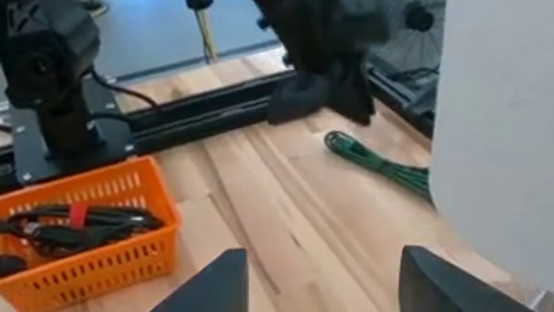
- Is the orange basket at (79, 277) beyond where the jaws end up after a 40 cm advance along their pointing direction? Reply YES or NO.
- NO
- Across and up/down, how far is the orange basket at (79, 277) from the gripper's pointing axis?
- 165 mm to the left, 170 mm down
